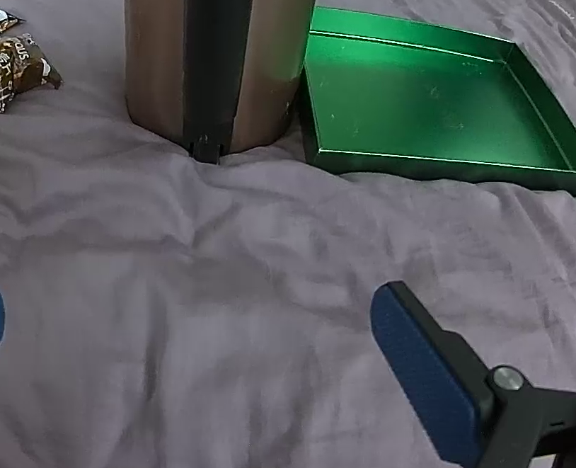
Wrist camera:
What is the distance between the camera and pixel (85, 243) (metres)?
0.217m.
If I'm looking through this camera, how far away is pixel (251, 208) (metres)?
It's about 0.257m away.
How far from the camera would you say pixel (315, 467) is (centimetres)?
About 16.9cm from the camera.
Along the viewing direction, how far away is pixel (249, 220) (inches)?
9.9in from the camera.
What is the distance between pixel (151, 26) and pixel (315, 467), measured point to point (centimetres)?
It's about 25.2cm.
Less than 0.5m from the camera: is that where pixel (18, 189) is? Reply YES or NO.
YES
